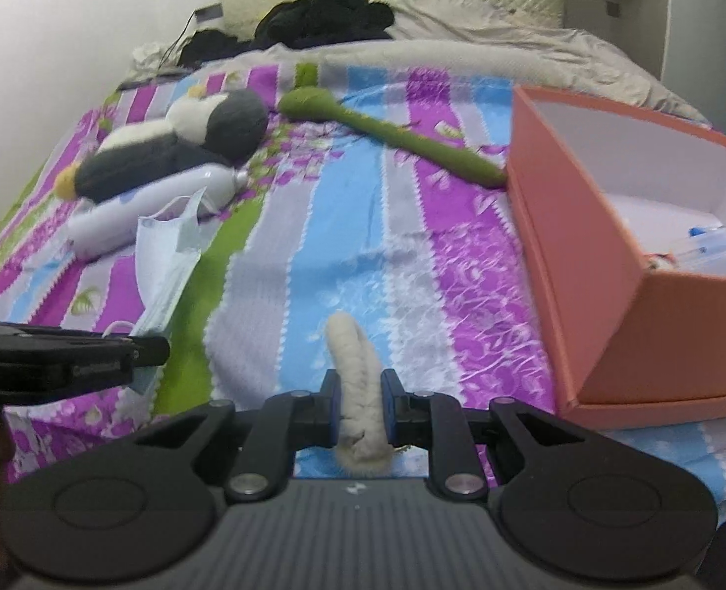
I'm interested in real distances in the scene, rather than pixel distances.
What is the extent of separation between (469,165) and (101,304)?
415mm

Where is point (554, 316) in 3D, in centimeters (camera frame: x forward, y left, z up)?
(20.6, -11.8, -1.3)

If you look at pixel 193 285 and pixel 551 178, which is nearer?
pixel 551 178

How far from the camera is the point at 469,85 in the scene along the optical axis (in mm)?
565

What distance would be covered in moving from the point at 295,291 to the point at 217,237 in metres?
0.140

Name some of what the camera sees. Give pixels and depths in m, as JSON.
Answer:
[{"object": "mask", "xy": [166, 260], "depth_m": 0.254}, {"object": "open orange box", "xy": [614, 260], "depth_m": 0.130}]

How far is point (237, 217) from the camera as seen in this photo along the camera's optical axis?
1.271 ft

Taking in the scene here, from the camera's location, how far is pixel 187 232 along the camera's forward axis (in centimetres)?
27.4

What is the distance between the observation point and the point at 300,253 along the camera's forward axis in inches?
12.23

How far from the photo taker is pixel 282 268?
294mm

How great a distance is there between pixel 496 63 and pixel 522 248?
0.509 metres

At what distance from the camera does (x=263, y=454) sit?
0.219 feet

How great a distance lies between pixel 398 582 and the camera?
3.7 centimetres

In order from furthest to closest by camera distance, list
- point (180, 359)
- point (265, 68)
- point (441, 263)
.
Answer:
1. point (265, 68)
2. point (441, 263)
3. point (180, 359)

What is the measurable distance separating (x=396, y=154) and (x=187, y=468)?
0.448 meters

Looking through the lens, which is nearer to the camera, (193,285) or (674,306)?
(674,306)

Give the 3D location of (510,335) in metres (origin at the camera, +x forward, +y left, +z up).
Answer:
(0.214, -0.091, -0.025)

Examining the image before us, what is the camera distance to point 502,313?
227mm
